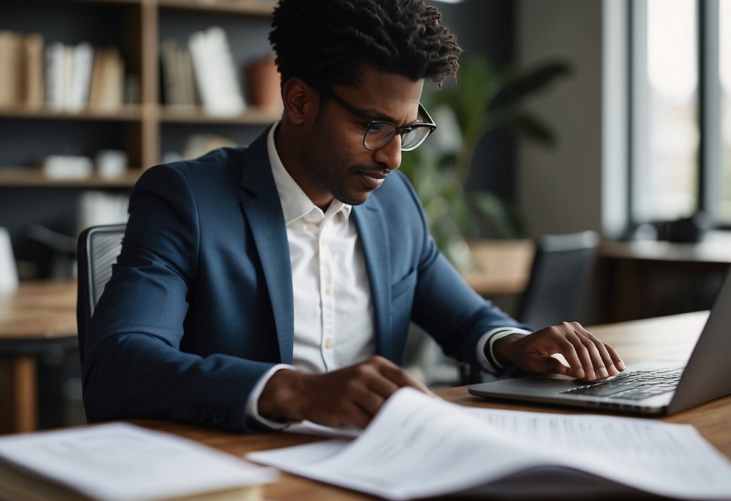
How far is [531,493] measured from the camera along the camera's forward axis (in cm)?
76

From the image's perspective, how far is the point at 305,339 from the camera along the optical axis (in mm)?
1475

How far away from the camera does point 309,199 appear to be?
1.50m

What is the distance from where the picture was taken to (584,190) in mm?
5692

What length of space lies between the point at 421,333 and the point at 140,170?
6.63ft

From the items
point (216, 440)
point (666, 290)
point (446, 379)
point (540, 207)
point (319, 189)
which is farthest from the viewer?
point (540, 207)

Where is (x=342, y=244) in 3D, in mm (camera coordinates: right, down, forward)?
(-39, -11, 1554)

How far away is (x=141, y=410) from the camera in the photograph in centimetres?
107

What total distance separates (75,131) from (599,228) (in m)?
3.08

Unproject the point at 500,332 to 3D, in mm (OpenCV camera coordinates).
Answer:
(216, 131, 1479)

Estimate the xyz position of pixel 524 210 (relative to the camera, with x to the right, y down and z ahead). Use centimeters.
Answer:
(105, -26, 609)

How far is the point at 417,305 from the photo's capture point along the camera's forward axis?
1677mm

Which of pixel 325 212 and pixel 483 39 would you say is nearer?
pixel 325 212

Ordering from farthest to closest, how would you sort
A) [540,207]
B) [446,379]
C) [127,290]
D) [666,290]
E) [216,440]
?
[540,207] → [666,290] → [446,379] → [127,290] → [216,440]

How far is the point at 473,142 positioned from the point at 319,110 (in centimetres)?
429

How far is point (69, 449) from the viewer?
677mm

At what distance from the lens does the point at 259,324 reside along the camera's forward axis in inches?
54.5

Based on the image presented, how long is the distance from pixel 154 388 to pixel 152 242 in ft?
0.99

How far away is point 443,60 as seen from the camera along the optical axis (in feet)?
4.65

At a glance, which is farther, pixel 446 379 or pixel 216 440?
pixel 446 379

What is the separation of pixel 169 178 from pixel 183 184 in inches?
1.0

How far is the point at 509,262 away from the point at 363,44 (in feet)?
8.55

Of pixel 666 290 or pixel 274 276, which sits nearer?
pixel 274 276
